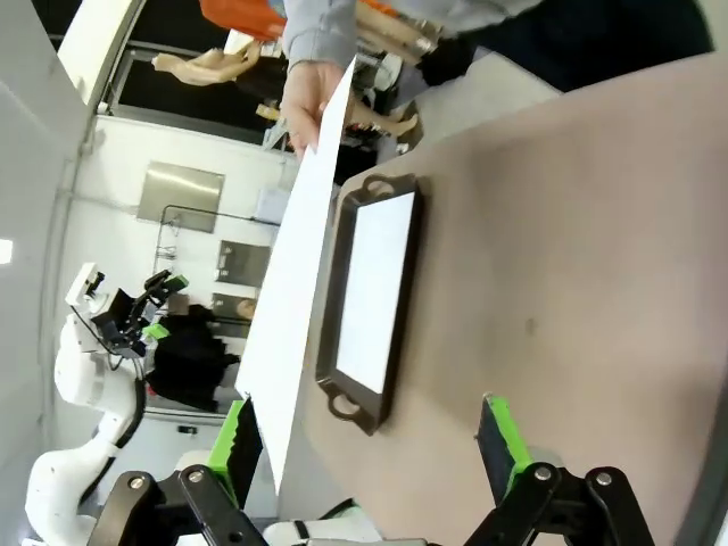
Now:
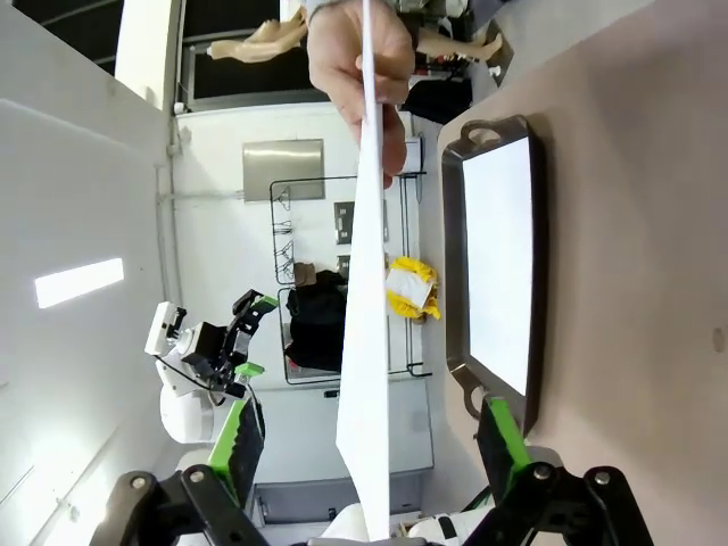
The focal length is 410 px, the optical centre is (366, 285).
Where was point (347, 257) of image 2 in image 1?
[223, 296]
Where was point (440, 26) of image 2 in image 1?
[364, 96]
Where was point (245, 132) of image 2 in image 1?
[155, 150]
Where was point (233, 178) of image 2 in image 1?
[132, 191]
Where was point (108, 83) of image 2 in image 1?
[51, 60]
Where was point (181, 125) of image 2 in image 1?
[99, 126]
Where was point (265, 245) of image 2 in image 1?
[145, 265]
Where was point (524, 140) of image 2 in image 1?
[411, 194]
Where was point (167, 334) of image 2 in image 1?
[87, 291]
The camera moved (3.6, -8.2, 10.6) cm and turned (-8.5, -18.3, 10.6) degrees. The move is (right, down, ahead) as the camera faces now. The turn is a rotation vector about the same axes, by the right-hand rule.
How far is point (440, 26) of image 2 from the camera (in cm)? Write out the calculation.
In image 1: (364, 96)
Lens distortion: too large to triangulate
Depth by eye: about 244.5 cm
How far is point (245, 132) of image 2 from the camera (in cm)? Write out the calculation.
In image 1: (155, 150)
Lens distortion: too large to triangulate
Depth by eye: about 406.4 cm
